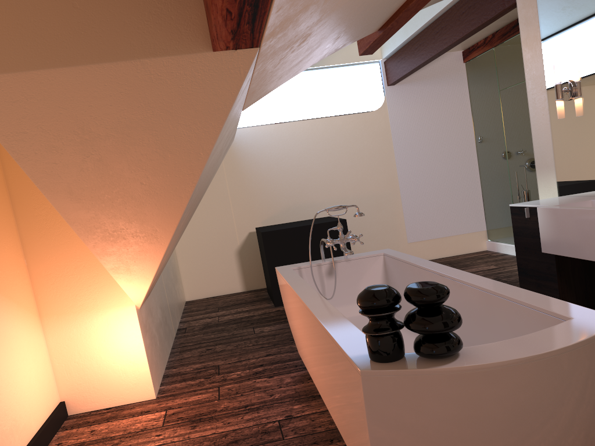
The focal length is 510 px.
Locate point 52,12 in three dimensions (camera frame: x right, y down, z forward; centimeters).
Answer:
(-63, -60, 133)

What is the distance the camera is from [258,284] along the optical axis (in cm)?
625

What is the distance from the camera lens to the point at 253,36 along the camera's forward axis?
131cm

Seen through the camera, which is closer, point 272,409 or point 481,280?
point 481,280

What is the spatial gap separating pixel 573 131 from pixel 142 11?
282 centimetres

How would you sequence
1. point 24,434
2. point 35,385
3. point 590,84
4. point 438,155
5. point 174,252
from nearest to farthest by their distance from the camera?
point 24,434, point 35,385, point 590,84, point 174,252, point 438,155

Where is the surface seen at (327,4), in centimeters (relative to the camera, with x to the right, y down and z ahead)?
(9, -73, 157)

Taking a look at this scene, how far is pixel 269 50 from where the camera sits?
1.56 m

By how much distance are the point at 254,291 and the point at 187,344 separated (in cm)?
194

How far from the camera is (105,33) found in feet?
4.43

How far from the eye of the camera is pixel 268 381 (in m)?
3.21

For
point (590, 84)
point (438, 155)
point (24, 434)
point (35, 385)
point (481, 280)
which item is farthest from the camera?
point (438, 155)

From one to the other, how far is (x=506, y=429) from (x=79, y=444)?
2.23 meters

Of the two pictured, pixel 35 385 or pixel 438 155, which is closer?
pixel 35 385

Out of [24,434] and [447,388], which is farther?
[24,434]

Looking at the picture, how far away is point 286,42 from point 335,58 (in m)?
4.81

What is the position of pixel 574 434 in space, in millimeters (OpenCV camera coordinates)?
(806, 555, 1499)

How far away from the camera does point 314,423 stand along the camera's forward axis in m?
2.57

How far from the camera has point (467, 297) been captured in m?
2.25

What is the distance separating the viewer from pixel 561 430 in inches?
57.4

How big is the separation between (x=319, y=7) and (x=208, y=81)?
1.31 ft

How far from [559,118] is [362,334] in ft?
7.58

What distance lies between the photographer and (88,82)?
1.40 m
